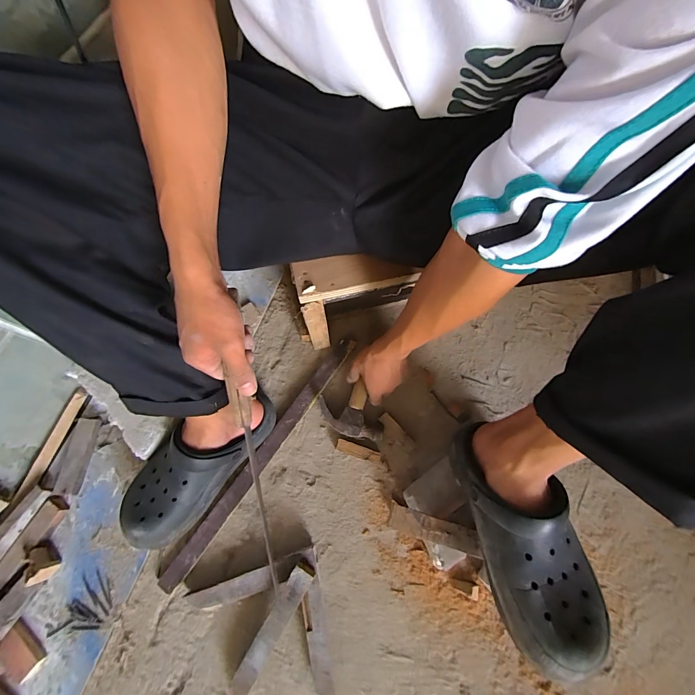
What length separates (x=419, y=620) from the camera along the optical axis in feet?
1.668

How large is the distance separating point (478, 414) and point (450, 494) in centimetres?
17.7

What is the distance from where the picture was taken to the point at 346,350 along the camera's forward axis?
647 millimetres

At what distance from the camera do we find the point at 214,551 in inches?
21.02

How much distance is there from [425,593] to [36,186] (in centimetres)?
69.8

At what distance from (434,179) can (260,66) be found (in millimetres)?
189

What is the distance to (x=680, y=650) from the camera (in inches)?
19.82

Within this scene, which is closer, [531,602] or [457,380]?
[531,602]

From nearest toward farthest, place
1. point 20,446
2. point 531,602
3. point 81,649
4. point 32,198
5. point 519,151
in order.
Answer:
1. point 519,151
2. point 32,198
3. point 531,602
4. point 81,649
5. point 20,446

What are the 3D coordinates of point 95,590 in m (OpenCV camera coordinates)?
(-0.384, 0.371, 0.506)

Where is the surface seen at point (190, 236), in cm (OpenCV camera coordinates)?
(-13.9, -9.8, 29.4)

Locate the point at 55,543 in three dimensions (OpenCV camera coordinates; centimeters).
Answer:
(-45.7, 30.7, 52.1)

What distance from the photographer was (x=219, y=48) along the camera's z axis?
0.299 meters

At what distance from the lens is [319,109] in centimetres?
31.1

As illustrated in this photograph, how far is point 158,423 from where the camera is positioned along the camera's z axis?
0.529 metres

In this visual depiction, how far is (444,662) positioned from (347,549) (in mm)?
207

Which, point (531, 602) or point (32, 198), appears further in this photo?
point (531, 602)

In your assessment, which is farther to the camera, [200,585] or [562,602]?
[200,585]

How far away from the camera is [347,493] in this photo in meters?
0.567

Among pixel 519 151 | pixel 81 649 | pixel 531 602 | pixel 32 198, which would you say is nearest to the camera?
pixel 519 151

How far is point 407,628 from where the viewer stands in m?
0.504

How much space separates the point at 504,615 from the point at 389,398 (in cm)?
33.4

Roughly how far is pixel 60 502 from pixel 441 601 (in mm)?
625
